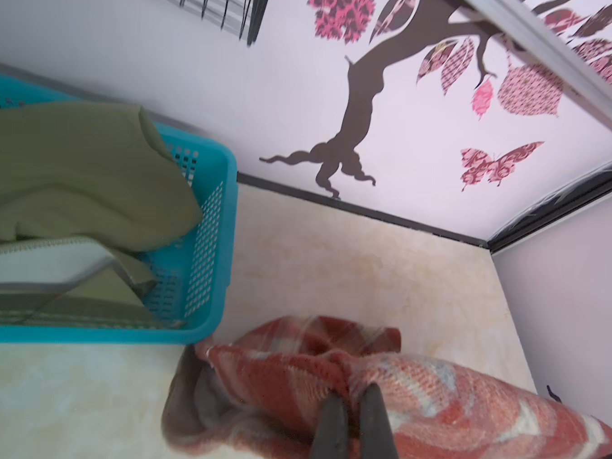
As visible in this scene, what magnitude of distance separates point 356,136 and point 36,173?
1.466 ft

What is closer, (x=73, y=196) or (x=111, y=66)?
(x=73, y=196)

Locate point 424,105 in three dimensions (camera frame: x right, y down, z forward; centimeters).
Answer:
(20.8, -20.3, 50.7)

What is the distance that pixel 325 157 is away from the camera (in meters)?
0.603

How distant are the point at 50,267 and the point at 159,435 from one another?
8.22 inches

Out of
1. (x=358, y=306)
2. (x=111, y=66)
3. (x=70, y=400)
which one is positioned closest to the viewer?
(x=70, y=400)

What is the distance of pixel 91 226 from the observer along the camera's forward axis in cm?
39.8

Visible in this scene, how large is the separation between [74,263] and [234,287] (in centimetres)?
18.8

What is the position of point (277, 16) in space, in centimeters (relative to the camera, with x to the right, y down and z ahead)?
(-3.4, -25.5, 40.0)

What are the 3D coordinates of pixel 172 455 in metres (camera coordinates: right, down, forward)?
(-0.149, 0.241, 0.367)

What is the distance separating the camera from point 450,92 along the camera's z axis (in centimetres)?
48.5

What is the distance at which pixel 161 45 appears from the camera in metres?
0.433

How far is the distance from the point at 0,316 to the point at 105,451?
0.162 m

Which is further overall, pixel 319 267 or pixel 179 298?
pixel 319 267

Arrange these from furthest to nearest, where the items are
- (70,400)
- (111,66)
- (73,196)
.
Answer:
(111,66) → (73,196) → (70,400)

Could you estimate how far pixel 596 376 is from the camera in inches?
23.39

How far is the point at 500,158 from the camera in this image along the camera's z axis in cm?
61.8

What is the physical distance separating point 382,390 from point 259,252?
45.0cm

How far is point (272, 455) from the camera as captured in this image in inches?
4.23

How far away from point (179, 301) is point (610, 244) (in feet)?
2.944

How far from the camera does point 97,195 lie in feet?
1.358

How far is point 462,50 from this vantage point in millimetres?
426

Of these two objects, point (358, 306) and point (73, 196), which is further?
point (358, 306)
